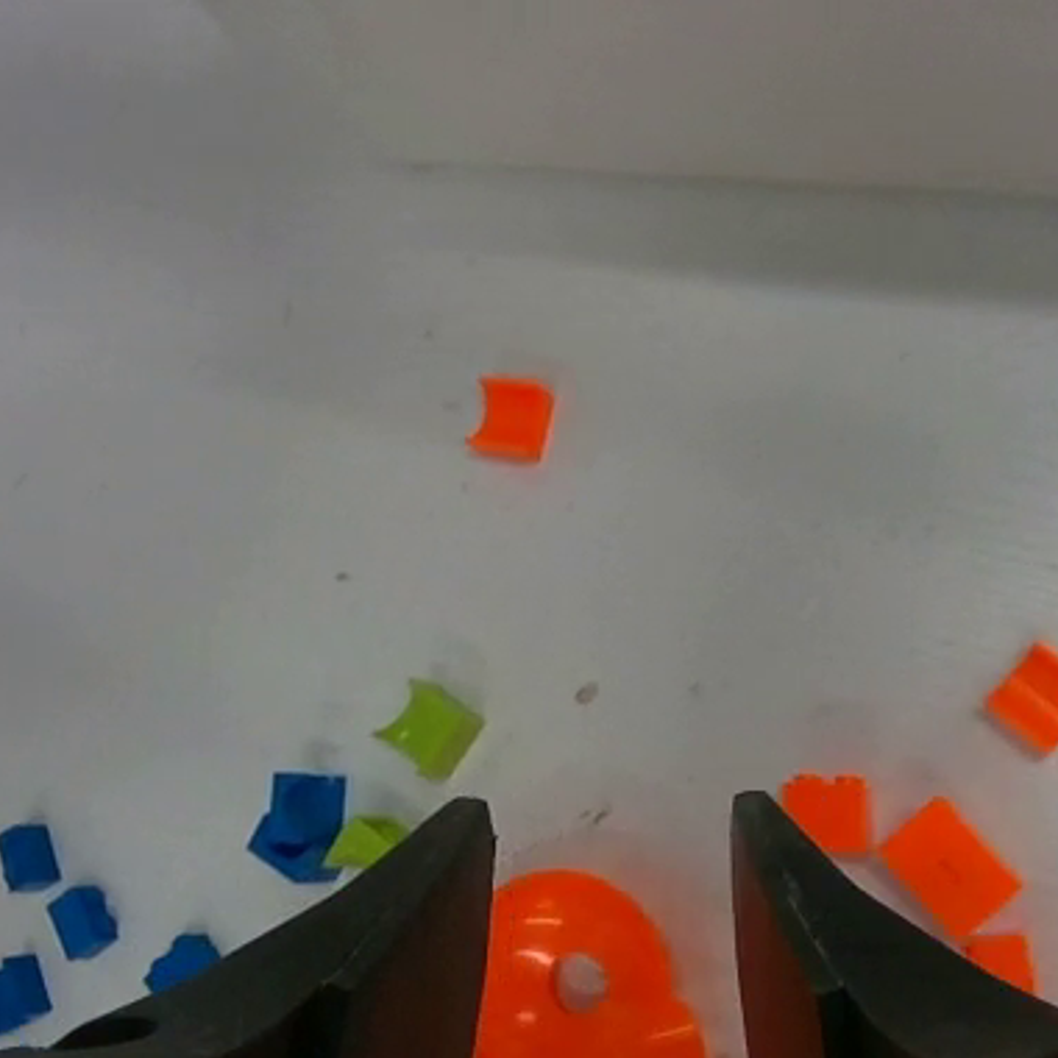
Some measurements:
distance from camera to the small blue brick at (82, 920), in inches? Somewhere near 10.6 inches.
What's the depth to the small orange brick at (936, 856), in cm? Roughly 20.0 centimeters.
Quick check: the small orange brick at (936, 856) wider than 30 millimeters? No.
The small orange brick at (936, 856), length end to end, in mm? It comes to about 22 millimeters.
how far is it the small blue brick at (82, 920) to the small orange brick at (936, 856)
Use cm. About 20.5 centimeters apart.
